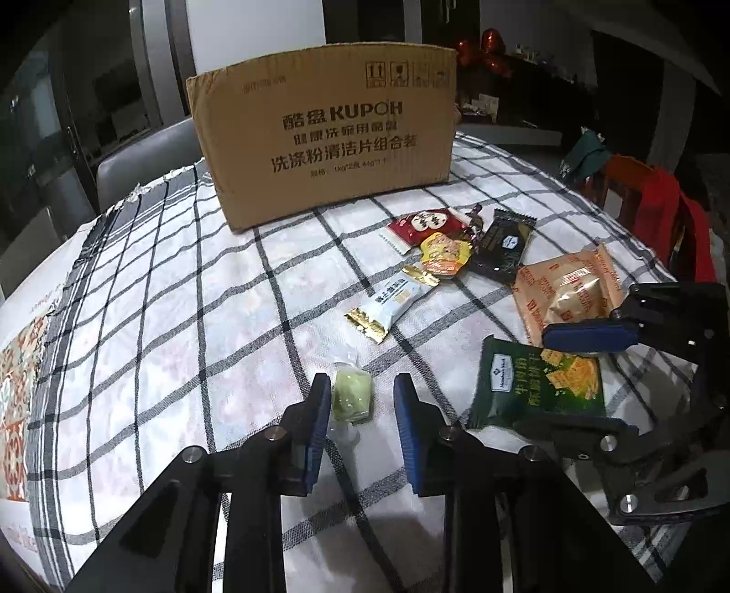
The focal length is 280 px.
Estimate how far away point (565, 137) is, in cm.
233.7
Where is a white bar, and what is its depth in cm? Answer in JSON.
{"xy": [393, 304], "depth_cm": 16.2}
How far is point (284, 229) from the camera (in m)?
0.235
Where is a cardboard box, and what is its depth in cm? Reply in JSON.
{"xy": [324, 132], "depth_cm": 19.5}
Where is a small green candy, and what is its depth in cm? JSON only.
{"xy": [350, 396], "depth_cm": 12.7}
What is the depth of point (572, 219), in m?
0.237
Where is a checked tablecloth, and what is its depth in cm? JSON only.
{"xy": [192, 292], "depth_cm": 19.3}
